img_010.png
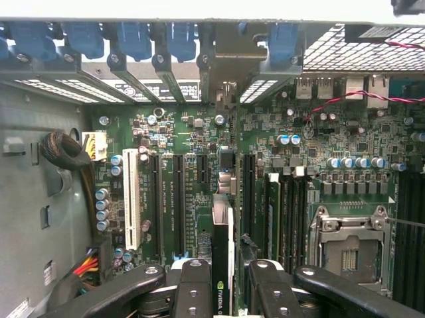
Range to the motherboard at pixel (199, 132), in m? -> About 0.229 meters.
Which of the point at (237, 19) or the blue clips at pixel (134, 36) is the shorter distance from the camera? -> The point at (237, 19).
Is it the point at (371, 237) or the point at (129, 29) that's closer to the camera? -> The point at (129, 29).
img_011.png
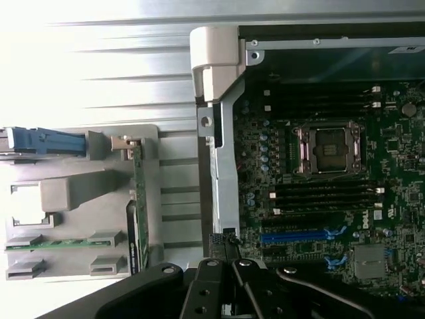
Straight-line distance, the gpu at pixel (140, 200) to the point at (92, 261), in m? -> About 0.145 meters.
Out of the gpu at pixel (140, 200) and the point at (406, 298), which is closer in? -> The gpu at pixel (140, 200).
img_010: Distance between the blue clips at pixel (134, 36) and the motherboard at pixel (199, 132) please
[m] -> About 0.131 meters.
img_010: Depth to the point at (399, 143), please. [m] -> About 0.235 meters.
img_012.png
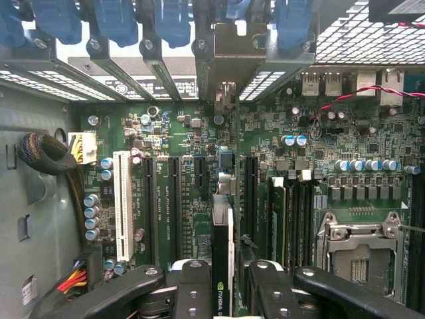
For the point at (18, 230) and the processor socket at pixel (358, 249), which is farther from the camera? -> The processor socket at pixel (358, 249).
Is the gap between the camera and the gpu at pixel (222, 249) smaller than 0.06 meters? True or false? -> False.
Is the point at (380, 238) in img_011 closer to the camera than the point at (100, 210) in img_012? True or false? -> False.
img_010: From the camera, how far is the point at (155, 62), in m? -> About 0.117 meters.
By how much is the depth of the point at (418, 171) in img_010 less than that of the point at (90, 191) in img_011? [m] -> 0.048 meters.
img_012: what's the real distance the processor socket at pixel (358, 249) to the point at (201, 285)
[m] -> About 0.185 meters.
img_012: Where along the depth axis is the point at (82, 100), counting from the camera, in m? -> About 0.192 meters.
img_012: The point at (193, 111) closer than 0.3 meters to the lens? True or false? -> True.
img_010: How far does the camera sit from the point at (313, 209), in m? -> About 0.237 meters.
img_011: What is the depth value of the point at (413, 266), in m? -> About 0.368 meters.
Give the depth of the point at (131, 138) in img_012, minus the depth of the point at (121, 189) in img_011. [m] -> -0.155 meters.
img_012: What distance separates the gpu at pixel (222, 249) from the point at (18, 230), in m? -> About 0.119 meters.
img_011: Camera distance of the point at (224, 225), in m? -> About 0.206 meters.
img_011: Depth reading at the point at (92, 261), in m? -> About 0.366 meters.
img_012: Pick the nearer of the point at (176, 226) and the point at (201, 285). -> The point at (201, 285).
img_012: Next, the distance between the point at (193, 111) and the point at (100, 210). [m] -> About 0.110 meters.
